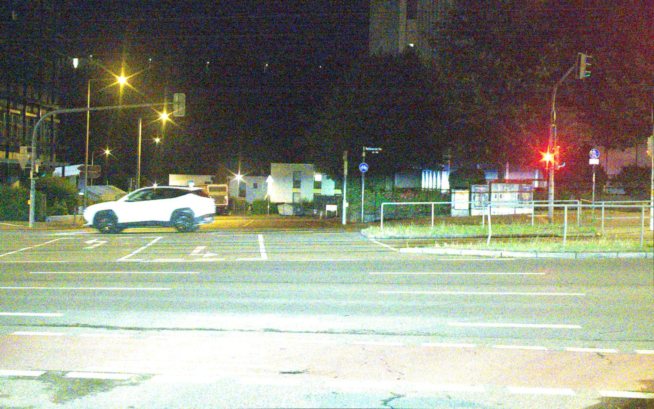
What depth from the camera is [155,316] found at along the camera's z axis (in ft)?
45.4

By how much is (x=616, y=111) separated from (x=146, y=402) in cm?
4837

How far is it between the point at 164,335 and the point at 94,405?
3.87 metres

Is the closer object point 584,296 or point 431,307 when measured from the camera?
point 431,307

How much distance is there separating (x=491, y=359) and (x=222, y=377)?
278cm

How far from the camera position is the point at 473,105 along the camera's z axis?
169ft

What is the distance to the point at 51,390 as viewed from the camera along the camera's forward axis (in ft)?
28.8

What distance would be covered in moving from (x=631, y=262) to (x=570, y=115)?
29530 mm

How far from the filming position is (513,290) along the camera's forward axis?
57.9 ft

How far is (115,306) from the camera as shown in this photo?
588 inches

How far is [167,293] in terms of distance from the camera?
16.6 metres

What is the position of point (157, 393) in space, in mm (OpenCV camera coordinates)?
(-1263, 1447, 8810)

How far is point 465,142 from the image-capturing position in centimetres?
6328

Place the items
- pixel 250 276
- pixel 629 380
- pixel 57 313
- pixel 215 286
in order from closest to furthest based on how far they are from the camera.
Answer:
pixel 629 380 < pixel 57 313 < pixel 215 286 < pixel 250 276

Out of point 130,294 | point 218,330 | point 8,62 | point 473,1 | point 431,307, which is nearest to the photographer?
point 218,330

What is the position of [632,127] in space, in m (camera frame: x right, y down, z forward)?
(16.35, -3.85, 62.06)

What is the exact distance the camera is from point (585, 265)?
2175cm

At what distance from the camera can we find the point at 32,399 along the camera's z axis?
8.47 meters

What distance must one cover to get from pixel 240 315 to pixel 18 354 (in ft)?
13.0

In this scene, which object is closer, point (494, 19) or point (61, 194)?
point (494, 19)

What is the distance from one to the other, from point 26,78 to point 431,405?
216 ft

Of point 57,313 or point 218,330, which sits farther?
point 57,313

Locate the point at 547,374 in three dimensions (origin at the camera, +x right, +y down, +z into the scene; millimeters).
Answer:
(1923, 1491, 10088)
